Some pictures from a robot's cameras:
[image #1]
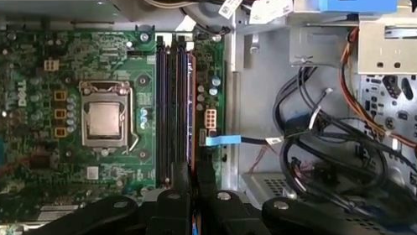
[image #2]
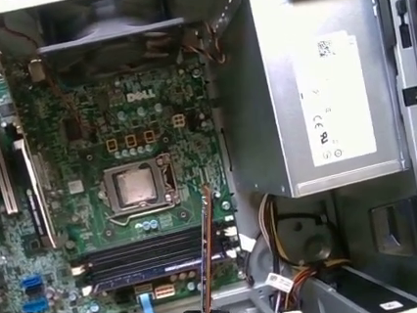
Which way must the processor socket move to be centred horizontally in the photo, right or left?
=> right
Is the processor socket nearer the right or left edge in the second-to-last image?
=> left
